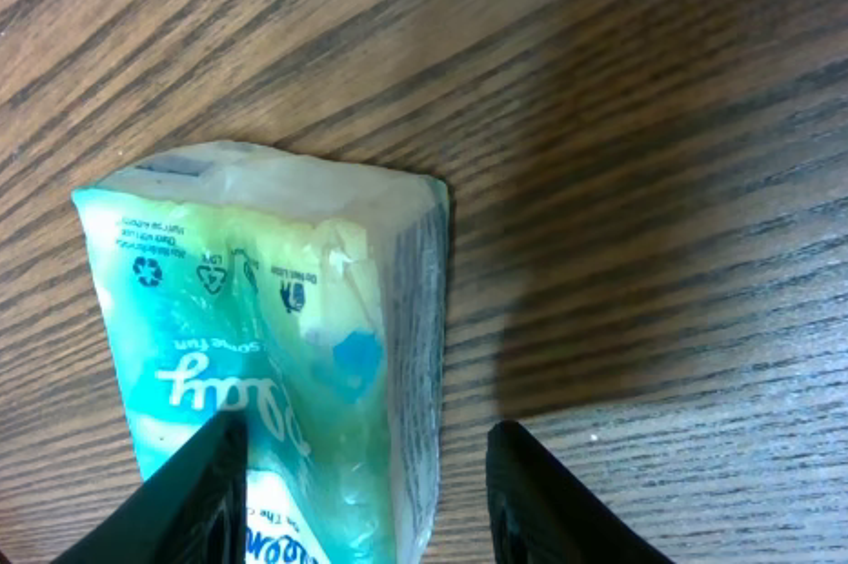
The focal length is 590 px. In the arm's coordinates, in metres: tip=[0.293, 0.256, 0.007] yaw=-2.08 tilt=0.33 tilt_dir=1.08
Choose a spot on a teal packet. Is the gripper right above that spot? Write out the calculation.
Teal packet: pixel (270, 337)
Spot straight below the gripper: (381, 450)
Gap right in the picture ≈ -0.013 m
Gap up in the picture ≈ 0.024 m
Picture right, in the arm's axes = (cos(yaw), sin(yaw)) = (cos(-2.08), sin(-2.08)) = (-0.487, -0.873)
Picture up, in the arm's axes = (-sin(yaw), cos(yaw)) = (0.873, -0.487)
Move = gap right · picture right + gap up · picture up = -0.013 · (-0.487, -0.873) + 0.024 · (0.873, -0.487) = (0.027, 0.000) m
New position = tip + move = (0.293, 0.256) + (0.027, 0.000) = (0.320, 0.256) m
Distance to move = √(0.027² + 0.000²) = 0.027 m
Lined up (within 0.02 m)? 0.027 ≥ 0.02, so no
